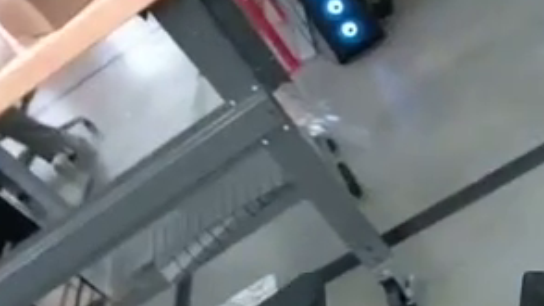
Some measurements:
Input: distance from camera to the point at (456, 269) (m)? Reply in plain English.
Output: It's roughly 1.7 m from the lens.
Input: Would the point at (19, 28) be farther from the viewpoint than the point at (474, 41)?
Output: no
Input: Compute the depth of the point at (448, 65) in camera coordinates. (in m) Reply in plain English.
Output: Depth: 2.6 m.
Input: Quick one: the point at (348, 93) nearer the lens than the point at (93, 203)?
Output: no
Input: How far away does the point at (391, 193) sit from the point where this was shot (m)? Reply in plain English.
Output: Roughly 2.2 m.
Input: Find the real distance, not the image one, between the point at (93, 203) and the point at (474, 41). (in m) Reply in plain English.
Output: Somewhere around 1.9 m.
